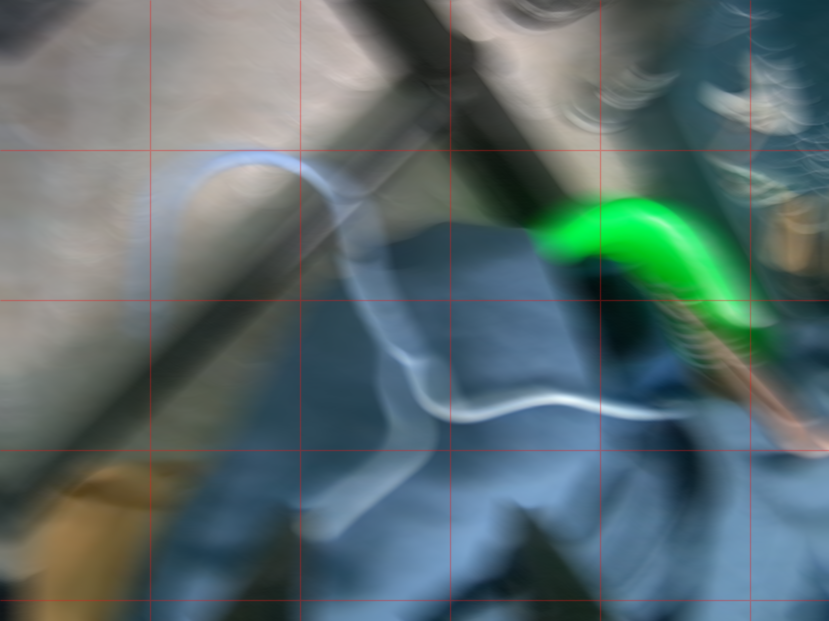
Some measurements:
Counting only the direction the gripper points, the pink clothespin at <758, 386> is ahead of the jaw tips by 77 millimeters.
